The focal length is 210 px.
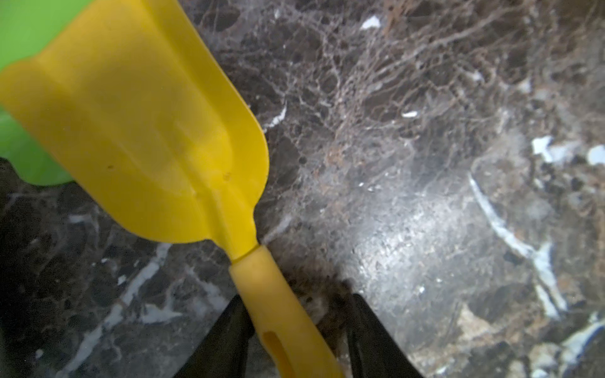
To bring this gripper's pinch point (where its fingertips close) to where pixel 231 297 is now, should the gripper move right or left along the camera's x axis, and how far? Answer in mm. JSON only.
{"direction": "left", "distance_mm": 30}

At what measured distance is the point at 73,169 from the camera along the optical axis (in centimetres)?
8.1

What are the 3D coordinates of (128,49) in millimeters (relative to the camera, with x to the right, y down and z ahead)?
(-68, -50, 85)

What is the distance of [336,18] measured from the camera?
91 mm

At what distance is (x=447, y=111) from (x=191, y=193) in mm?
115

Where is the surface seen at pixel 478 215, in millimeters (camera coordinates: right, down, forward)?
(80, 13, 94)

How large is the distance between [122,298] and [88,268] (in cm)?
2.1

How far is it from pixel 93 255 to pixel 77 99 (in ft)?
0.214

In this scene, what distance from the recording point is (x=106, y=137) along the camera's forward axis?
8.5 centimetres

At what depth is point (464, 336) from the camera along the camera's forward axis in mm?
97

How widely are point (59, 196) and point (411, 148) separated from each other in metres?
0.162

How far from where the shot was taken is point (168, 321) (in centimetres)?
10.0

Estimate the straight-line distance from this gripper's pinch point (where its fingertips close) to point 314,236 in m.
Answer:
0.029

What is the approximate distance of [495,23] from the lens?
0.090 meters

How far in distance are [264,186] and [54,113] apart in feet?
0.275

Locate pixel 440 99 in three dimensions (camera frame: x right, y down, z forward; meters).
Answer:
(0.062, -0.034, 0.092)

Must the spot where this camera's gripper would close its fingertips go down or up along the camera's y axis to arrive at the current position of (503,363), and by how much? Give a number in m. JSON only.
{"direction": "down", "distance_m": 0.027}

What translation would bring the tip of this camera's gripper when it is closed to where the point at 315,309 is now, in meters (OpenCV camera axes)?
(0.008, 0.004, 0.002)

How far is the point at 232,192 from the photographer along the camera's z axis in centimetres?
8.9

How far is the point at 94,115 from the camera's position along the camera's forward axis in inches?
3.33

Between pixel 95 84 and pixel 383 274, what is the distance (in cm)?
14.2

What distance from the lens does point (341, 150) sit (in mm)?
94
